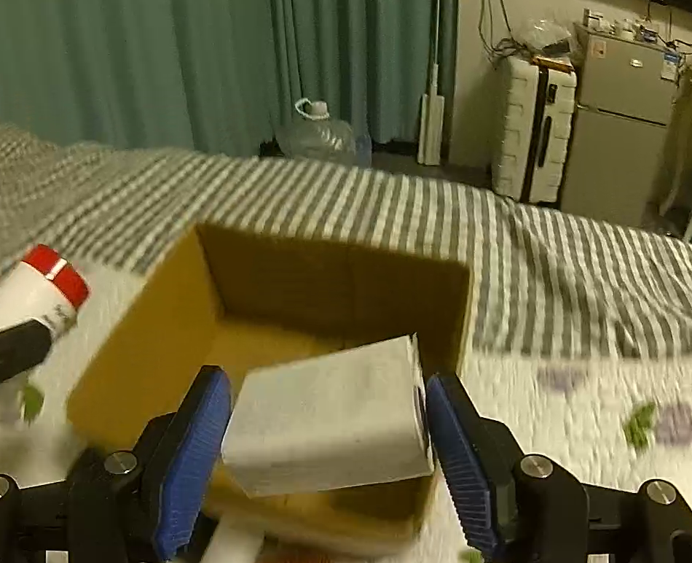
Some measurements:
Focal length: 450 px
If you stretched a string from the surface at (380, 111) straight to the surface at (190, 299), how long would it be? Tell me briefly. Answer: distance from the surface at (380, 111) to the surface at (190, 299) is roughly 2060mm
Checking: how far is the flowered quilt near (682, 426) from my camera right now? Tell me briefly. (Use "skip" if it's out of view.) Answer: The flowered quilt near (682, 426) is at a depth of 283mm.
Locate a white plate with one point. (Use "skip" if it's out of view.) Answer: skip
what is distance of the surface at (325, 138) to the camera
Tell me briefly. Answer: Along the camera's viewing axis, the surface at (325, 138) is 1609mm out.
